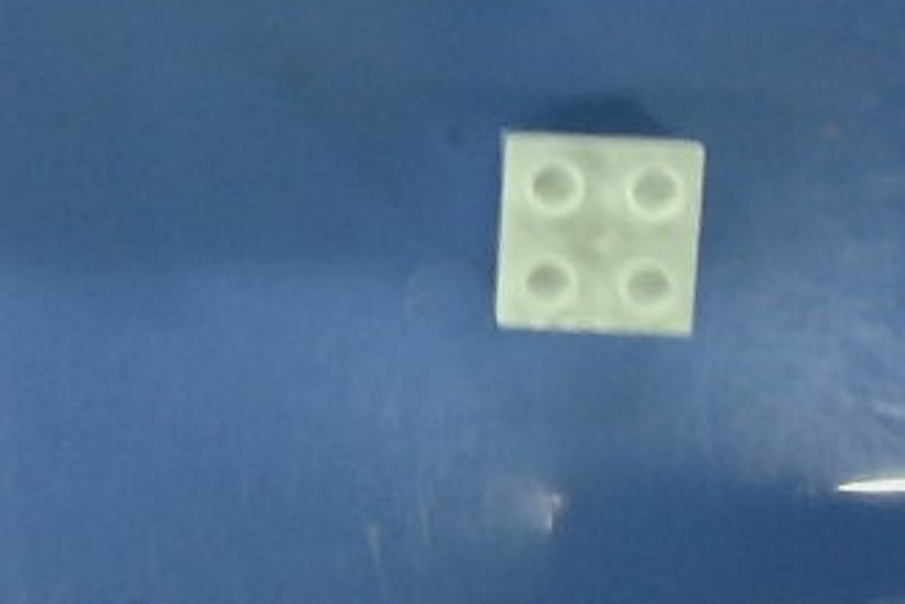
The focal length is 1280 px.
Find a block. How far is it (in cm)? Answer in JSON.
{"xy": [597, 230], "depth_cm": 20.5}
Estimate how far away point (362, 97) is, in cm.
22.4
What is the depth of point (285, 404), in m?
0.23
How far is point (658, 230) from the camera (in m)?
0.20
